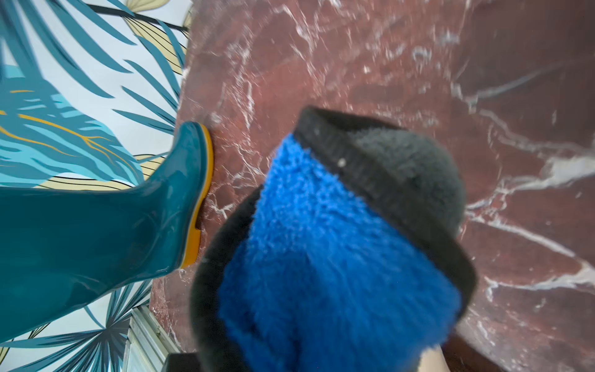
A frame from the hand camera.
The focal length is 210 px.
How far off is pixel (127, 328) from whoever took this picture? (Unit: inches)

20.6 in.

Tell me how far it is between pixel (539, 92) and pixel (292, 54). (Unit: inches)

9.4 in.

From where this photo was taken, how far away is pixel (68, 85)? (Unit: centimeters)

36.7 cm.

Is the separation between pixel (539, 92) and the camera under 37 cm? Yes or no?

Yes.

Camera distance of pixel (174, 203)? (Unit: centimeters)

32.9 cm.

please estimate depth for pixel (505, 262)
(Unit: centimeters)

15.5 cm.

